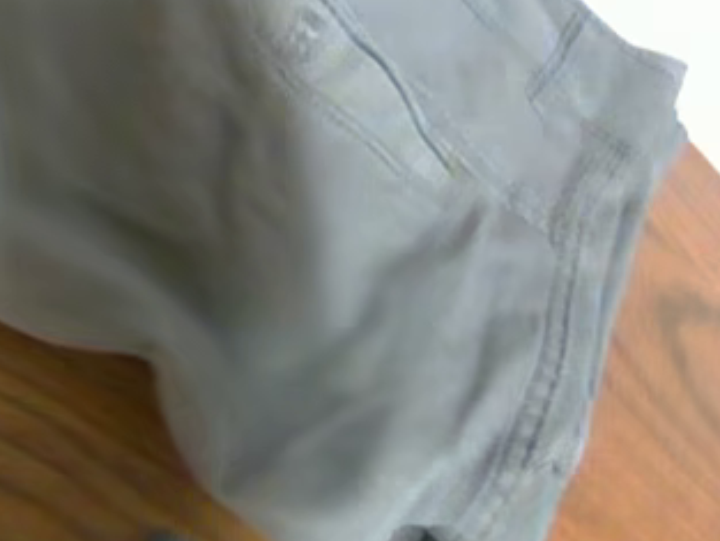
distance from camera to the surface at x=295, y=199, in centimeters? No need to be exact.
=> Approx. 24 centimeters.
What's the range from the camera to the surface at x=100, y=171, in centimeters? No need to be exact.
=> Approx. 21 centimeters.
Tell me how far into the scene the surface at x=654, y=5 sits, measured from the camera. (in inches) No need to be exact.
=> Approx. 13 inches.
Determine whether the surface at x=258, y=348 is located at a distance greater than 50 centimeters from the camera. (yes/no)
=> No.
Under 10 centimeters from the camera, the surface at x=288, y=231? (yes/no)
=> No.
